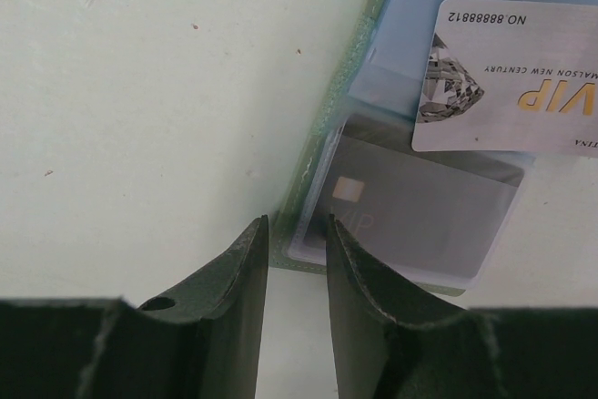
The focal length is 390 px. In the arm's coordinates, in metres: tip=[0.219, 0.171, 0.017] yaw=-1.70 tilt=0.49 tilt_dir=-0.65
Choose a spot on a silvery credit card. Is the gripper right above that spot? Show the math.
Silvery credit card: pixel (528, 93)
Going straight down, the gripper lands at: (295, 223)
Gap right in the image ≈ 0.081 m
Gap up in the image ≈ 0.049 m
Image right, in the arm's axes = (cos(yaw), sin(yaw)) = (cos(-1.70), sin(-1.70)) = (-0.129, -0.992)
Image up, in the arm's axes = (-sin(yaw), cos(yaw)) = (0.992, -0.129)
Move = gap right * image right + gap up * image up = 0.081 * (-0.129, -0.992) + 0.049 * (0.992, -0.129) = (0.038, -0.087) m
Target = tip + move = (0.219, 0.171) + (0.038, -0.087) = (0.257, 0.084) m
Distance to move = sqrt(0.038^2 + (-0.087)^2) = 0.095 m
Lined up (within 0.02 m)? 0.095 >= 0.02, so no
